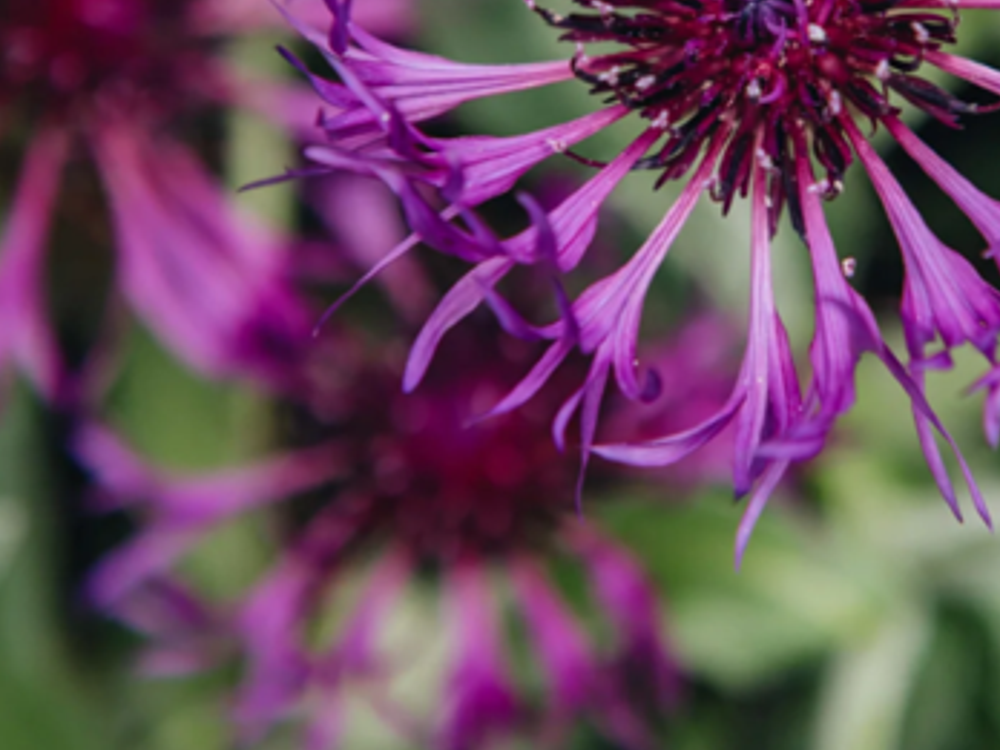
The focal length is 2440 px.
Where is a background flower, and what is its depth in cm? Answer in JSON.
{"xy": [403, 544], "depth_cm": 17.0}
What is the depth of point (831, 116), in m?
0.123
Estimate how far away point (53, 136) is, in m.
0.166
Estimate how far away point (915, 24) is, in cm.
12.7
